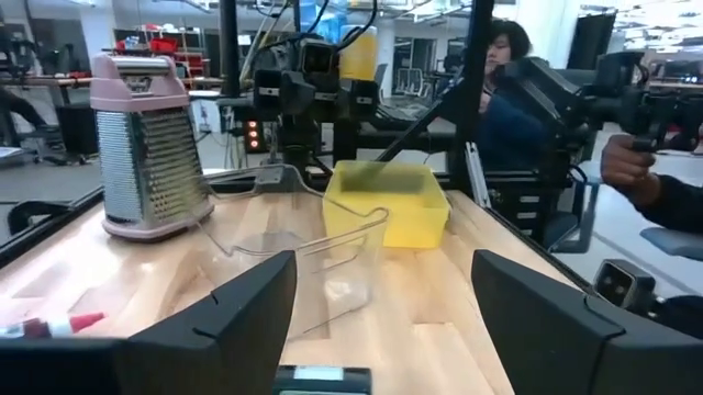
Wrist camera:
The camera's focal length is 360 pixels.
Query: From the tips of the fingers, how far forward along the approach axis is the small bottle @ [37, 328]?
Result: Around 150 mm
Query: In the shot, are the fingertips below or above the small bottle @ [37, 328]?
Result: Above
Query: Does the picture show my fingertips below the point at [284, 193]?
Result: Yes
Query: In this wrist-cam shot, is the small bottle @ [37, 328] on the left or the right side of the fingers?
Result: Left
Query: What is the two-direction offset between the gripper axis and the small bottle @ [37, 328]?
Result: Left: 283 mm, then down: 152 mm
